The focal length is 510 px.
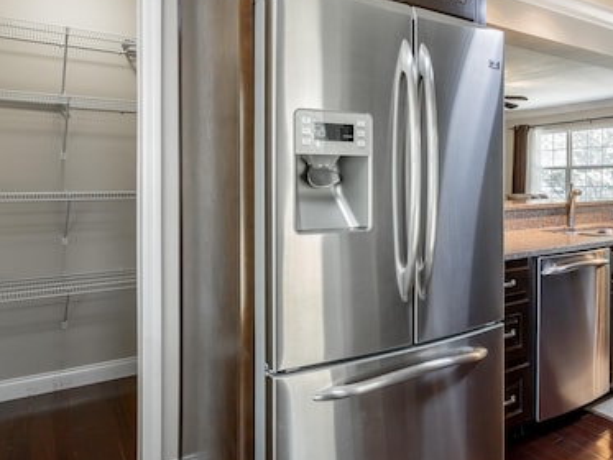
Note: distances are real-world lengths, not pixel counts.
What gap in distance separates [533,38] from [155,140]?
2421mm

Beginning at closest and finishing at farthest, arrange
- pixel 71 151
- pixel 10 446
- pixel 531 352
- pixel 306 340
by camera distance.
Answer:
pixel 306 340 → pixel 531 352 → pixel 10 446 → pixel 71 151

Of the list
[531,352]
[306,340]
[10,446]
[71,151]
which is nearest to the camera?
[306,340]

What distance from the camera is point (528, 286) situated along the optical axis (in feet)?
7.47

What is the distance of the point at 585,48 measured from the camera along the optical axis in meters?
3.27

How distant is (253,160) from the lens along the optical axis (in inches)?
59.6

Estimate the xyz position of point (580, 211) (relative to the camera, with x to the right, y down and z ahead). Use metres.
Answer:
(2.14, -0.14, 3.68)

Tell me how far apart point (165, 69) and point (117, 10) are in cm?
152

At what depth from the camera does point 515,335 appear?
227 cm

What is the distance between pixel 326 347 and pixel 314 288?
0.61 feet

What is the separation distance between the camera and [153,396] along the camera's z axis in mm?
2232

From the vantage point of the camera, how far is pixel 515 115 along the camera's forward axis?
874cm

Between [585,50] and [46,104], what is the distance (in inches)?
139

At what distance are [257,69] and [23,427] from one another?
2429 millimetres

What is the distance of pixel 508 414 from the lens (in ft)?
7.55

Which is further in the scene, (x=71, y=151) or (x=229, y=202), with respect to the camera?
(x=71, y=151)

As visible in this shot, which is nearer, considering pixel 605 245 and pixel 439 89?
pixel 439 89

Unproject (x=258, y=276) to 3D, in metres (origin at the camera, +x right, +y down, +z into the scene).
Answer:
(-0.13, 0.14, 1.55)

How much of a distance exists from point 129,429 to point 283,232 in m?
1.92

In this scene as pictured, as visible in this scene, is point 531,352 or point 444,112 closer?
point 444,112

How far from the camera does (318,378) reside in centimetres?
153

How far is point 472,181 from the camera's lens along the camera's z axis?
5.69 feet

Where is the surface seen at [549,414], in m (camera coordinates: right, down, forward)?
(1.21, 0.92, 2.43)
